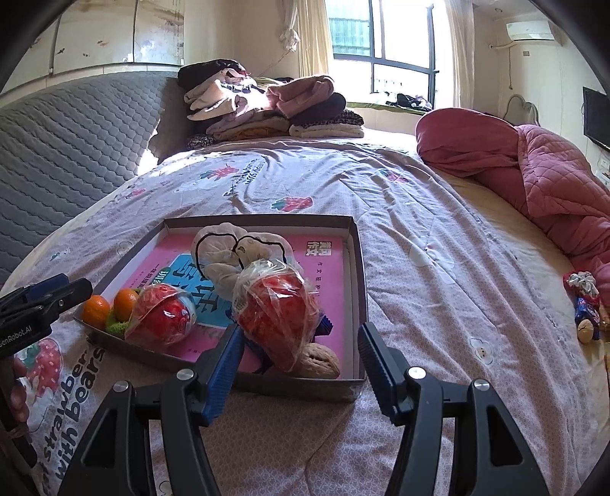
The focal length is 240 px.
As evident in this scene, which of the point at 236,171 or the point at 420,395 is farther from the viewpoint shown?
the point at 236,171

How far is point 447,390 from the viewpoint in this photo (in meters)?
0.065

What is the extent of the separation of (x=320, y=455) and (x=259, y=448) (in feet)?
0.130

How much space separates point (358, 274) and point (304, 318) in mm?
118

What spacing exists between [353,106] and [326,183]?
245.8cm

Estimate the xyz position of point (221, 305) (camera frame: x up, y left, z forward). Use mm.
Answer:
(-38, 81, 221)

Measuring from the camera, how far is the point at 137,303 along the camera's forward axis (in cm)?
14.4

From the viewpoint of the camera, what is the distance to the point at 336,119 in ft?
3.342

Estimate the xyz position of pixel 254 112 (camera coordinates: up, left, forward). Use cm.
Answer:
(83.7, 26.4, 105.2)

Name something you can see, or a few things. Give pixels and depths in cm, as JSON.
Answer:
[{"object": "walnut", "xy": [316, 364], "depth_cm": 13.9}, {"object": "white pouch", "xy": [228, 255], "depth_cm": 21.6}]

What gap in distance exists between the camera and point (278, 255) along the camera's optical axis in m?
0.233

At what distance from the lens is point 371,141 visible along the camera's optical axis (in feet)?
3.068

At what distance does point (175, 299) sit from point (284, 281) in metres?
0.093

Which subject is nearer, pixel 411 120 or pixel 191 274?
pixel 191 274

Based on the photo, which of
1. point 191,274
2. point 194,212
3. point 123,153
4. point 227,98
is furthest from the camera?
point 227,98

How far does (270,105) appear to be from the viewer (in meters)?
1.071

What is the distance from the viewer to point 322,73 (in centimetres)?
182.2

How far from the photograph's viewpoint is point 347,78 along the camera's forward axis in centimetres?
240.6
